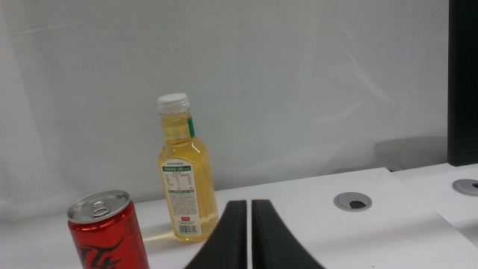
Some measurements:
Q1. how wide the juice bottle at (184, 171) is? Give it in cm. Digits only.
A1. 6.7

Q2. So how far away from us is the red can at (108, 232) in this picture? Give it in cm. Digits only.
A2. 30.9

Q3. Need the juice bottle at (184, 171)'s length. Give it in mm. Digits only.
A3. 206

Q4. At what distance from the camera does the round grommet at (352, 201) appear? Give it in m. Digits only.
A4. 0.524

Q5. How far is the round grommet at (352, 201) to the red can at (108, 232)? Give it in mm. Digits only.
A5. 367

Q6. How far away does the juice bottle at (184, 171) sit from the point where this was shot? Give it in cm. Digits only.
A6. 43.5

